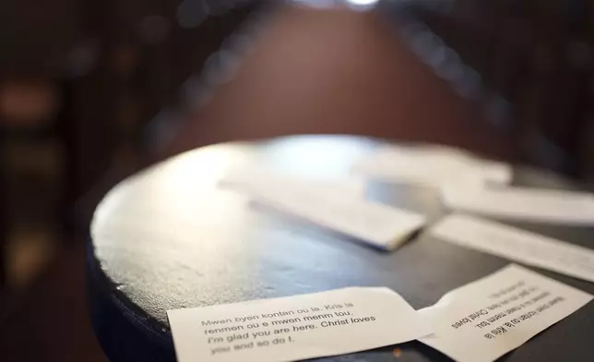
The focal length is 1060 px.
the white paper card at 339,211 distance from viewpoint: 46.6 centimeters
